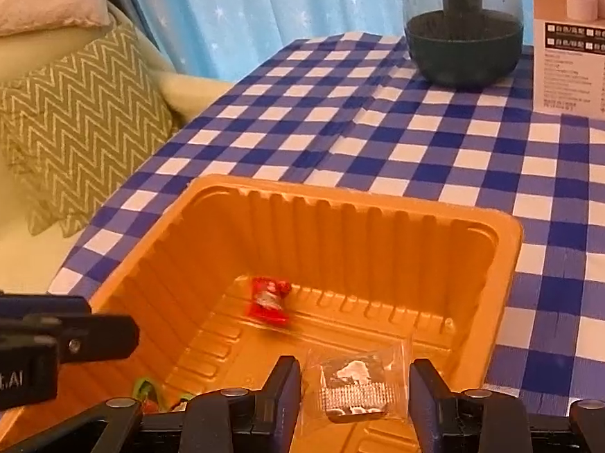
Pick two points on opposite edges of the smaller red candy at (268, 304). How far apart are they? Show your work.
True span: about 2.8 cm
Opposite edges: (267, 322), (272, 278)
Span in pixels = sqrt((272 - 267)^2 + (322 - 278)^2) = 44 px
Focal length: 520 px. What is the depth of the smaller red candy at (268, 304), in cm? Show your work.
Distance = focal length * true span / span in pixels = 520 * 2.8 / 44 = 33.1 cm
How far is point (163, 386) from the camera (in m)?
0.293
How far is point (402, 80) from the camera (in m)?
0.551
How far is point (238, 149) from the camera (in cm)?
48.5
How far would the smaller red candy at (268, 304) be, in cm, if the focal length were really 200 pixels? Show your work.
Distance = focal length * true span / span in pixels = 200 * 2.8 / 44 = 12.7 cm
